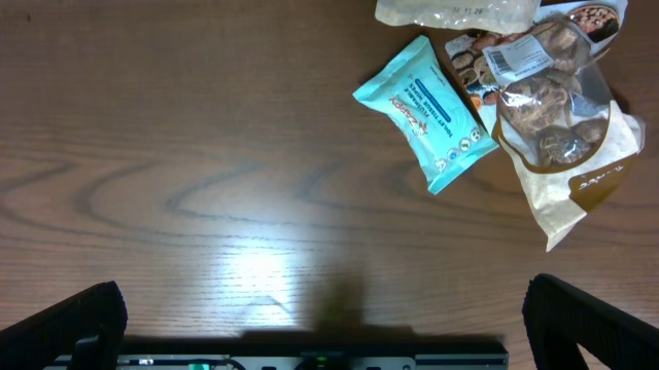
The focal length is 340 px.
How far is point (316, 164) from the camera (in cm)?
34.5
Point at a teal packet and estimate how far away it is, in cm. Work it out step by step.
Position in the image: (410, 93)
Endpoints: (388, 64), (469, 165)
Size in pixels = √((469 - 388)² + (165 - 64)²) = 129 px
Physical size ≈ 12.2 cm
Depth = focal length × physical size / size in pixels = 340 × 12.2 / 129 = 32.2 cm
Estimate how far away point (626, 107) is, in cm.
33.4
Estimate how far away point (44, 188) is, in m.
0.350
